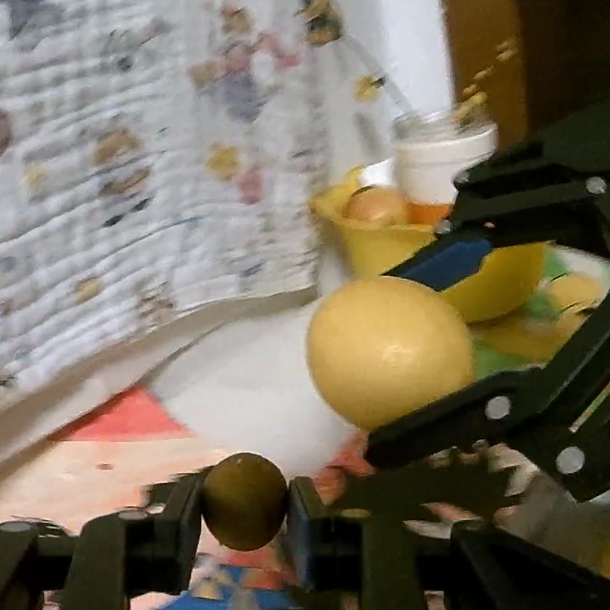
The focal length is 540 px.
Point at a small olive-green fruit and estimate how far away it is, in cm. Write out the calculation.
Location: (244, 499)
Edge pixels: (242, 452), (247, 551)
Apparent span = sqrt((247 - 242)^2 + (551 - 452)^2) = 99 px
True span: about 3.0 cm
Distance from the camera = focal length * true span / apparent span = 540 * 3.0 / 99 = 16.4 cm
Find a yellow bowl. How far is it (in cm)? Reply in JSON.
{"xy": [392, 242], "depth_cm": 37.3}
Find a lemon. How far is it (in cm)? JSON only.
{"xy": [389, 351], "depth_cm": 16.1}
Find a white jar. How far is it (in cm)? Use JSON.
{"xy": [440, 161], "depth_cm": 35.9}
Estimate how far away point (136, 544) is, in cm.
10.8
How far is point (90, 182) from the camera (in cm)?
29.6
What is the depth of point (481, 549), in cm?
8.7
